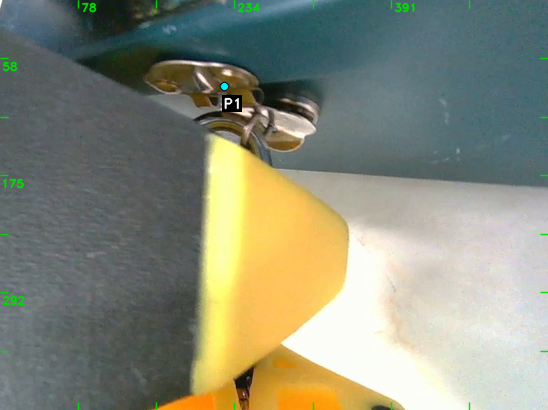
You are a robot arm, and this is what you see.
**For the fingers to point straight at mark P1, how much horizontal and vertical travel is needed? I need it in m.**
0.004 to the left and 0.065 up

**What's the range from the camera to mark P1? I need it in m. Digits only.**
0.068

